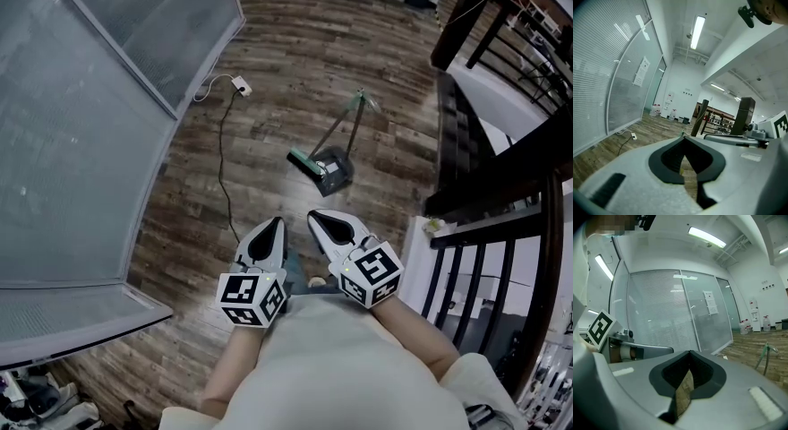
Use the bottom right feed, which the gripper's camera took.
The z-distance from the camera to the posted sheet at (710, 302) is 1.52 meters.
Ranking the surface at (735, 278) and the surface at (720, 356) by depth, the farther comes out as the surface at (735, 278).
Out of the surface at (702, 333) and the surface at (638, 329), closest to the camera is the surface at (638, 329).
The distance of the posted sheet at (710, 302) from the surface at (689, 325) is about 0.86 meters.
The camera sees the surface at (689, 325) at a depth of 1.35 meters.
The camera sees the surface at (693, 288) at a depth of 1.43 meters.
